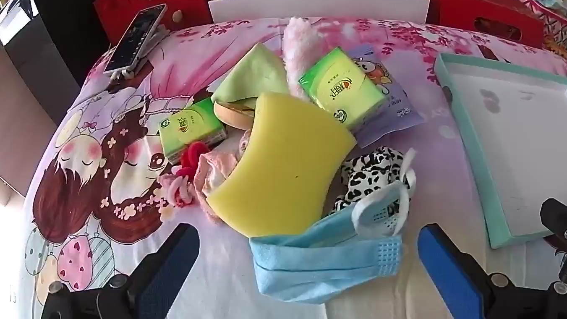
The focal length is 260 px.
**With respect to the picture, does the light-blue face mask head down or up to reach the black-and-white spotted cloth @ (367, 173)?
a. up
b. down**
a

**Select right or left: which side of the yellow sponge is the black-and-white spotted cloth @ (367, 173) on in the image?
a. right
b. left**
a

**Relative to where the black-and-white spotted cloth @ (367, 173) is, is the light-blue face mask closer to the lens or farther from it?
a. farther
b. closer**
b

